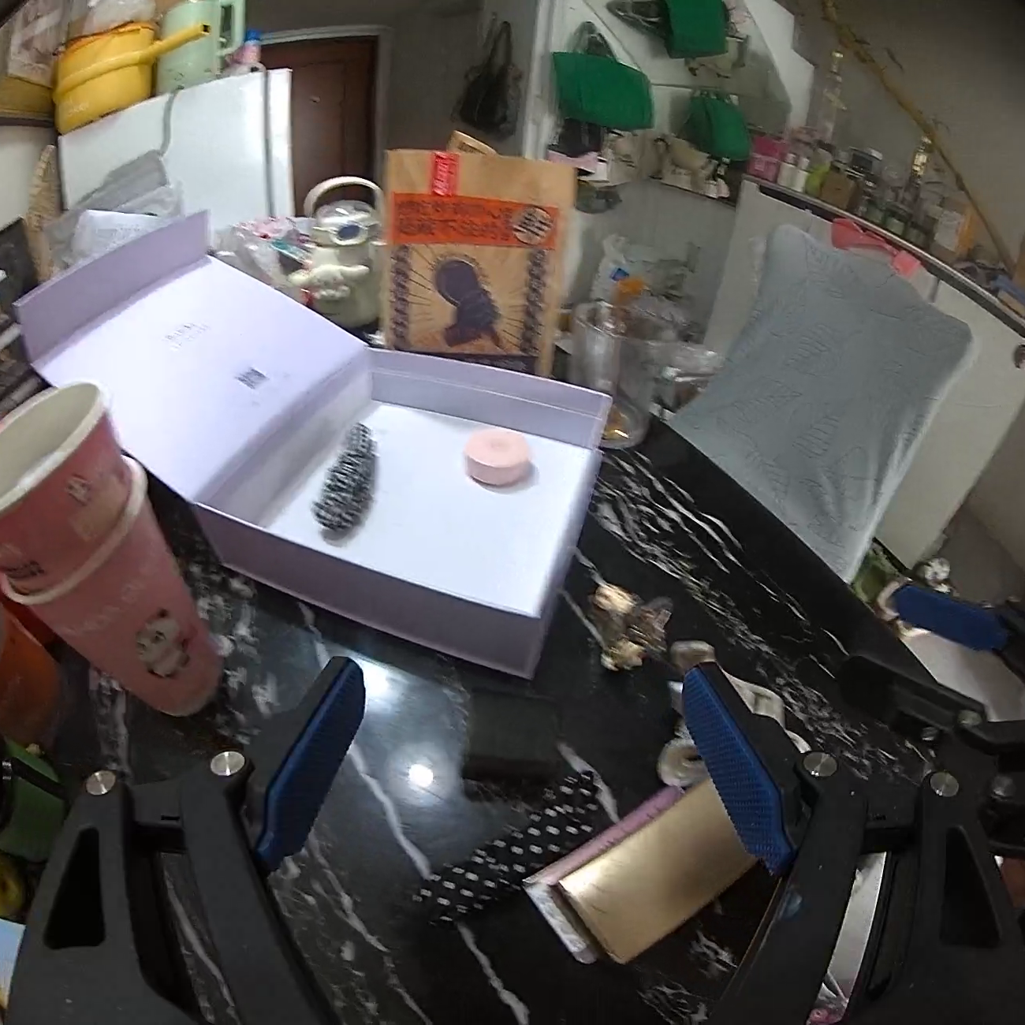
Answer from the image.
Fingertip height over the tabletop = 4.9 inches
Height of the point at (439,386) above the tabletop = 1.3 inches
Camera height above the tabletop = 9.6 inches
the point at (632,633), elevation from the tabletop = 0.8 inches
